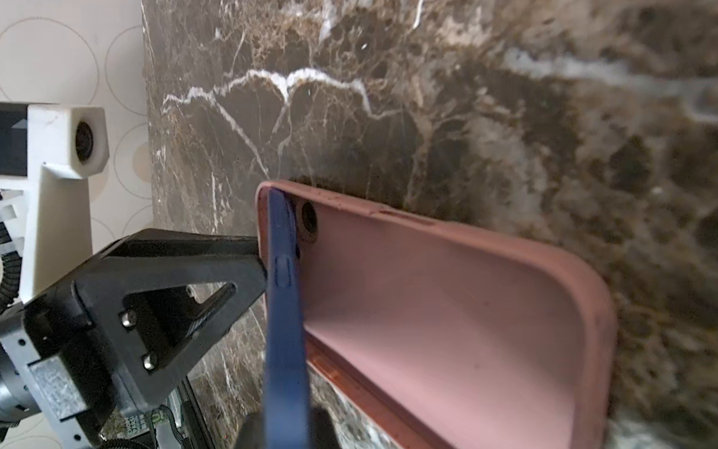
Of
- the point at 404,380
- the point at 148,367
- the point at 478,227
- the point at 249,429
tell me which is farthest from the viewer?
the point at 148,367

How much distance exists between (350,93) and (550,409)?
0.349 ft

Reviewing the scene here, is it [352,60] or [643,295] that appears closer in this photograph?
[643,295]

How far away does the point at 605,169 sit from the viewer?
91 millimetres

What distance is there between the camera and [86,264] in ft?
0.515

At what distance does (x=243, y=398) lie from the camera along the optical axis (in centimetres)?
29.1

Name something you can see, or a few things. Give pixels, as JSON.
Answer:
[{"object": "case", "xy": [429, 333]}]

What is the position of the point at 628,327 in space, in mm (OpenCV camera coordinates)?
(53, 19, 93)

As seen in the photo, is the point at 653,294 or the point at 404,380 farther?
the point at 404,380

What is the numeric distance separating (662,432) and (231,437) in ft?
1.041

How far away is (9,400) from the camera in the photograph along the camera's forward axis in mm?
169

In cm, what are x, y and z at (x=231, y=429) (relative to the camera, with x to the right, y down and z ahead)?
(-10.8, 16.0, 32.6)

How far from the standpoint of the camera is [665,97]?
0.269ft

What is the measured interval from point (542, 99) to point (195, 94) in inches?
10.02

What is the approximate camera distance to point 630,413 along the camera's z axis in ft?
0.315

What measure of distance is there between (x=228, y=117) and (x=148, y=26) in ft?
0.734

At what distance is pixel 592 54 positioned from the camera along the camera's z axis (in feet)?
0.291

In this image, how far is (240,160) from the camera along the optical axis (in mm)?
233
